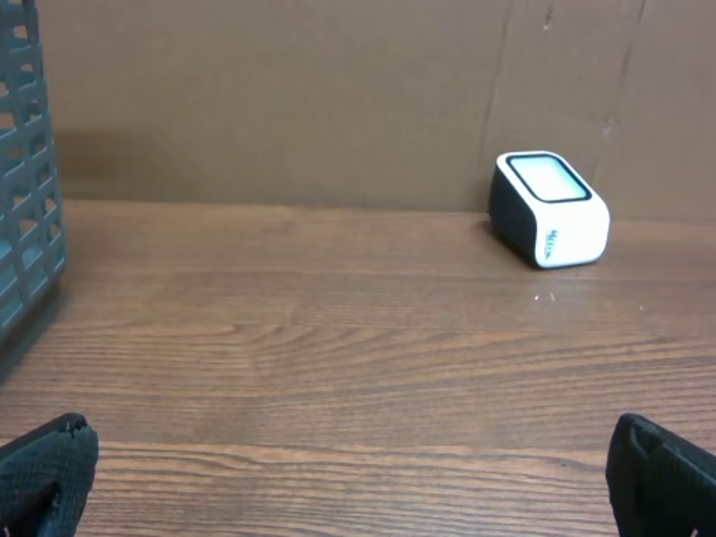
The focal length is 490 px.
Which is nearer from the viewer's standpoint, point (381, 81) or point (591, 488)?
point (591, 488)

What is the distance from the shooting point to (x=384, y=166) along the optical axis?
0.605 meters

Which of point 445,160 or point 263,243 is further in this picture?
point 445,160

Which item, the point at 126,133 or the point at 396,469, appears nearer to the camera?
the point at 396,469

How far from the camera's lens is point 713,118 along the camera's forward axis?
58.0 centimetres

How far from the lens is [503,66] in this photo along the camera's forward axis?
1.795 ft

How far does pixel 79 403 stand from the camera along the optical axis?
0.318m

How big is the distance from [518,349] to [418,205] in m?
0.285

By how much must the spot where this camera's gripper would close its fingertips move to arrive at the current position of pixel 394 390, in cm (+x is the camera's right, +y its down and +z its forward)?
(2.9, 5.2, 25.1)

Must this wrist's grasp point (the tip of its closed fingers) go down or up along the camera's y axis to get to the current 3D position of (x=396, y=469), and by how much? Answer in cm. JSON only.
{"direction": "down", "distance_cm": 8.6}

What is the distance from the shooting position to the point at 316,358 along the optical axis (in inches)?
14.54

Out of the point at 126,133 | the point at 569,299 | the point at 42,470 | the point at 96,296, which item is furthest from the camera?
the point at 126,133

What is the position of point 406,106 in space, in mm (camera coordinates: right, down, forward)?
(56, -189, 568)

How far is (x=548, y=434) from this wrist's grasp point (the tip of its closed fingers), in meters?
0.268

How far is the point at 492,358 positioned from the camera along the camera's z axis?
0.381m

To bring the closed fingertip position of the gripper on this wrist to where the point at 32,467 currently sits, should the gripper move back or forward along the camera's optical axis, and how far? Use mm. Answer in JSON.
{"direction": "back", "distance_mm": 21}

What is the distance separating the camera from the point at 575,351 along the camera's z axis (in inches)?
15.51

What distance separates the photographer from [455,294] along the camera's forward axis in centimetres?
45.7

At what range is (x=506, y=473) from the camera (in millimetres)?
291

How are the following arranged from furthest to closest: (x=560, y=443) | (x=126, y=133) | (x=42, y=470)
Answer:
(x=126, y=133) → (x=560, y=443) → (x=42, y=470)

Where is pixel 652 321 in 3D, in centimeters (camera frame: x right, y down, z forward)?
(26.4, 4.7, 43.8)

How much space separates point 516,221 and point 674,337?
0.181 meters

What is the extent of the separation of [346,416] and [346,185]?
358mm

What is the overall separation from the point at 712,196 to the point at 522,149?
0.262 meters

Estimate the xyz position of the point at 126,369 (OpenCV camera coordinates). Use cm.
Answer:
(-17.0, 7.4, 34.8)

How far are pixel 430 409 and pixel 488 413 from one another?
0.130ft

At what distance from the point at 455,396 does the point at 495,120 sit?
1.198 feet
